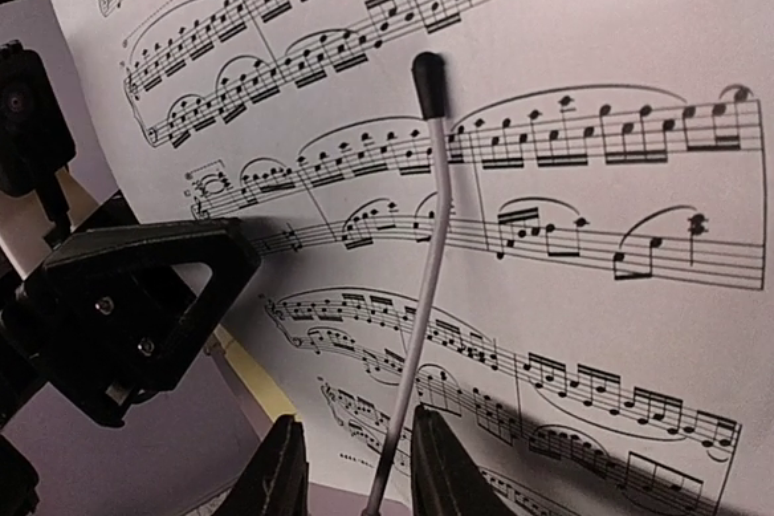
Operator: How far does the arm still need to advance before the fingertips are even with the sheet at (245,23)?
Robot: 1.6 inches
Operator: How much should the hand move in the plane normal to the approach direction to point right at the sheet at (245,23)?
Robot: 1.0 inches to the left, 3.3 inches up
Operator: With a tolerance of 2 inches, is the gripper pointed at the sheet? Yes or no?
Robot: No
